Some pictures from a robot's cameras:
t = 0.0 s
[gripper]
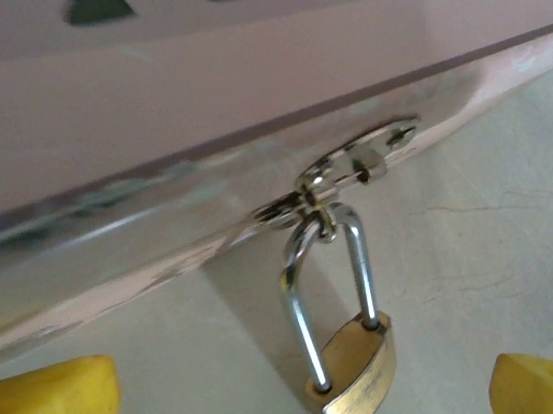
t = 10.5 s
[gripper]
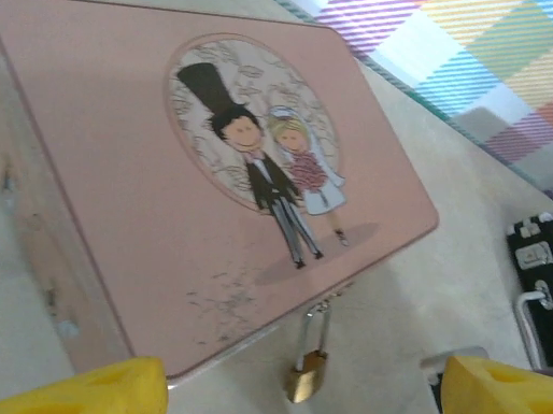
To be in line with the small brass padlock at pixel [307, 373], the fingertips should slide 0.4 centimeters to the right.
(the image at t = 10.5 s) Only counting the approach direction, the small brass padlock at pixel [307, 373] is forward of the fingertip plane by 12.8 centimeters.
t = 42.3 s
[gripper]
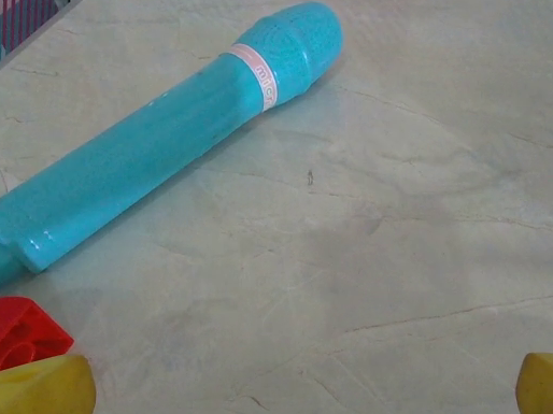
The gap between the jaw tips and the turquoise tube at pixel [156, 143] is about 13.1 centimeters.
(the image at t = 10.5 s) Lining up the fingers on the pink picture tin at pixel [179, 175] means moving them 5.5 centimeters to the left and 0.6 centimeters up.
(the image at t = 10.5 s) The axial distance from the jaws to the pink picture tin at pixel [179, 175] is 11.3 centimeters.
